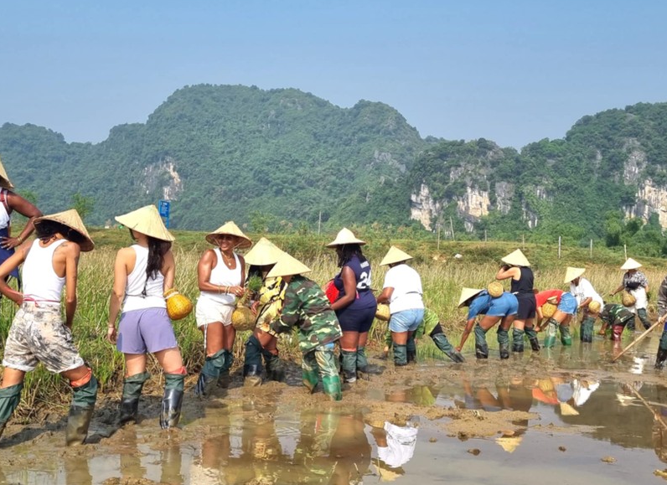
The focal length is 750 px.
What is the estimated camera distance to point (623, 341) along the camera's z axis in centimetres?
1363

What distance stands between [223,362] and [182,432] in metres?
1.43

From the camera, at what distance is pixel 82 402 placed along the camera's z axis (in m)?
5.09

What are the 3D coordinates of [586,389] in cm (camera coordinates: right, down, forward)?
(282, 163, 836)

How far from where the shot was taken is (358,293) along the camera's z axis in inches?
325

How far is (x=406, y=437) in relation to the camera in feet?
19.2

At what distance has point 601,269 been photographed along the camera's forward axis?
24925 millimetres

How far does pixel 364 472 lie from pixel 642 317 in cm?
1016

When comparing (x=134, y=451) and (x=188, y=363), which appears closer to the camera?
(x=134, y=451)

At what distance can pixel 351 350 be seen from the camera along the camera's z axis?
8.26 m

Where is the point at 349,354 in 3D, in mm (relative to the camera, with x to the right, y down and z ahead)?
(180, 1243, 8227)

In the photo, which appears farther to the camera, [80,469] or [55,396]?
[55,396]

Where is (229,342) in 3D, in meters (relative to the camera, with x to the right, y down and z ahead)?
(-1.01, 0.96, 7.15)

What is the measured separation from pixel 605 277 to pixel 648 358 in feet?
32.6

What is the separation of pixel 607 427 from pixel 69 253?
15.1 feet

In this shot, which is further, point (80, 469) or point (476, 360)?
point (476, 360)

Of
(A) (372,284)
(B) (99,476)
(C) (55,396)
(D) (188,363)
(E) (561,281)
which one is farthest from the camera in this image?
(E) (561,281)

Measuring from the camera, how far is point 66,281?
4.92m

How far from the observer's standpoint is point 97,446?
5204 millimetres

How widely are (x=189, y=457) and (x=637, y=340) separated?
24.9 ft

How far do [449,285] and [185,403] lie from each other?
9.39m

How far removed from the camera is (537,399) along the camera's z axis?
25.3ft

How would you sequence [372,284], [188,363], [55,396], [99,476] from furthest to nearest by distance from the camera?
[372,284] → [188,363] → [55,396] → [99,476]
